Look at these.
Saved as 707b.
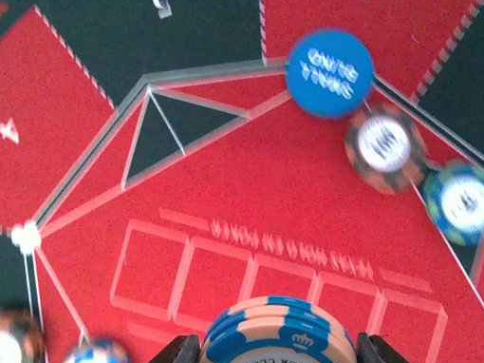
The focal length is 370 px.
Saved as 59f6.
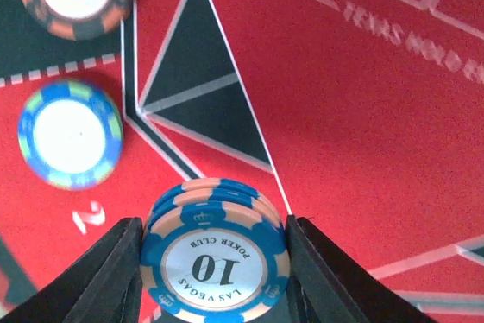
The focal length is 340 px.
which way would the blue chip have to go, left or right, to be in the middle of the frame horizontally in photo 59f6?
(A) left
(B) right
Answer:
(B) right
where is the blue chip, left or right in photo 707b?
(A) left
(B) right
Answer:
(B) right
